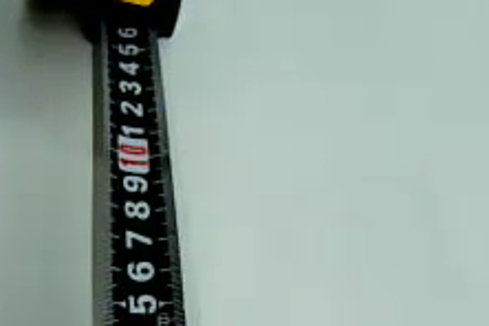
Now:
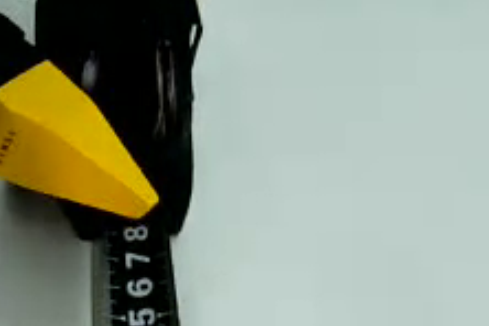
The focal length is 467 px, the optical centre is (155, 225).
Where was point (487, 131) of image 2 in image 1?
[455, 1]
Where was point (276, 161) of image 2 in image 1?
[257, 2]
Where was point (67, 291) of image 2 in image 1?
[75, 99]
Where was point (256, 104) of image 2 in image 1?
out of view
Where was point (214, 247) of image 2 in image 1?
[202, 60]
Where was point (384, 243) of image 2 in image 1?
[353, 68]
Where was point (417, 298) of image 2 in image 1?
[384, 113]
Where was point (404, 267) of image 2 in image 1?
[371, 88]
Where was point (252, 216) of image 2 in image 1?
[235, 40]
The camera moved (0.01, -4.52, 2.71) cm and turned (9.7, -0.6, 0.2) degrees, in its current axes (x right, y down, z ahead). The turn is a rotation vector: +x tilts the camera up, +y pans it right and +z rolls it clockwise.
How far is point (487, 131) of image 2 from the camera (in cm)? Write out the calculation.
Same point in image 1: (455, 1)
Lens distortion: too large to triangulate
Estimated depth ≈ 20.2 cm
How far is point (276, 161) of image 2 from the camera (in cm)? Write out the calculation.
Same point in image 1: (257, 2)
Lens distortion: too large to triangulate
Estimated depth ≈ 19.1 cm
